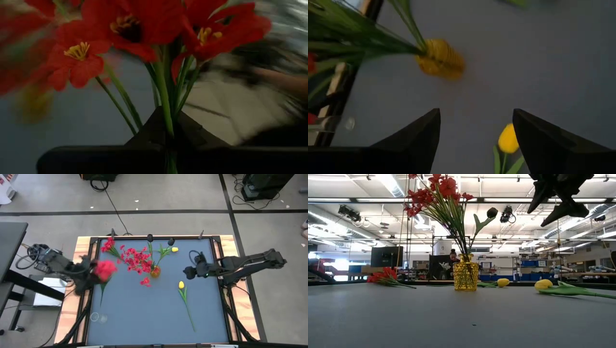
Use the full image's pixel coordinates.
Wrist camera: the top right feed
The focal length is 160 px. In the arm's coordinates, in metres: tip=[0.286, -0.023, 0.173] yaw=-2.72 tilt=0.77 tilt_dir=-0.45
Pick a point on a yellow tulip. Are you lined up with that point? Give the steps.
Yellow tulip: pixel (508, 138)
Where the gripper would land, going straight down: (527, 117)
Gap right in the picture ≈ -0.026 m
Gap up in the picture ≈ -0.032 m
Picture right, in the arm's axes = (cos(yaw), sin(yaw)) = (cos(-2.72), sin(-2.72)) = (-0.912, -0.409)
Picture up, in the arm's axes = (-sin(yaw), cos(yaw)) = (0.409, -0.912)
Move = gap right × picture right + gap up × picture up = -0.026 × (-0.912, -0.409) + (-0.032) × (0.409, -0.912) = (0.011, 0.040) m
Goal = tip + move = (0.286, -0.023) + (0.011, 0.040) = (0.297, 0.017) m
Distance to move = √(0.011² + 0.040²) = 0.041 m
Lined up (within 0.02 m)? 0.041 ≥ 0.02, so no
